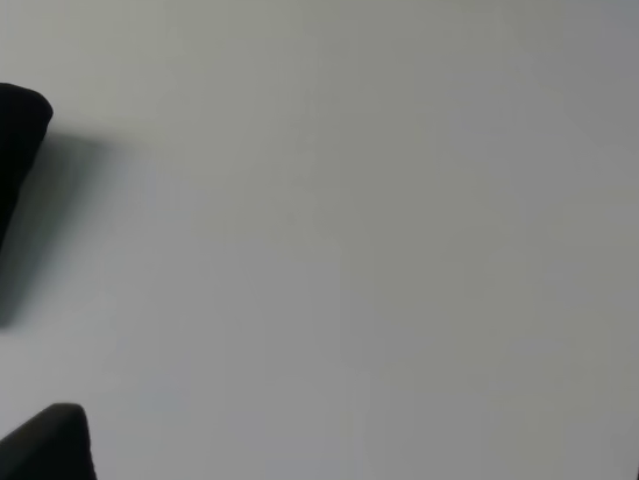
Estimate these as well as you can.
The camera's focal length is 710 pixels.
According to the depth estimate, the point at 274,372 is 38.6 centimeters from the camera.
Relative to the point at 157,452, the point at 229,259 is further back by 6.4 centimeters.
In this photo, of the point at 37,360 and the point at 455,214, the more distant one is the point at 455,214.
